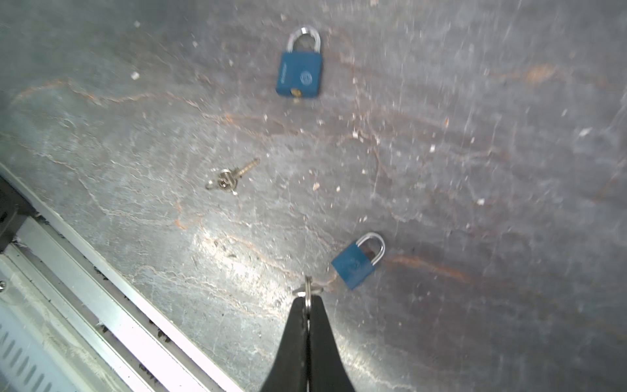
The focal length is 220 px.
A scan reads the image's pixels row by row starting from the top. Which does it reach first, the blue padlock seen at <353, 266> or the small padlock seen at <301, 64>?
the small padlock
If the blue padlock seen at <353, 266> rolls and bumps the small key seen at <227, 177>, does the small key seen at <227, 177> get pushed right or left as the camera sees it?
left
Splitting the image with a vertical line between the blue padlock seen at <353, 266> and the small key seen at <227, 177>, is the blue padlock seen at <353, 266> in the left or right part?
right
